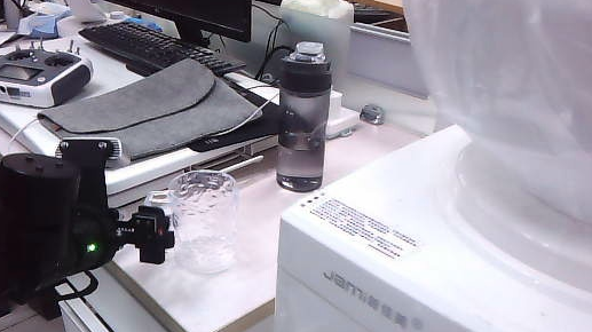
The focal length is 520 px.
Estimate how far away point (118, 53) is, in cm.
110.4
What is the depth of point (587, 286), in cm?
26.4
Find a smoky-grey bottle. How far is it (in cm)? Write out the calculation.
Position in the image: (306, 76)
Edge pixels: (297, 190), (309, 43)
Size in the image = sqrt((309 - 297)**2 + (190 - 43)**2) = 147 px
Actual size ~ 20.6 cm
Depth = focal length * actual size / size in the image = 520 * 20.6 / 147 = 72.9 cm
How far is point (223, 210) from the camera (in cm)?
57.4
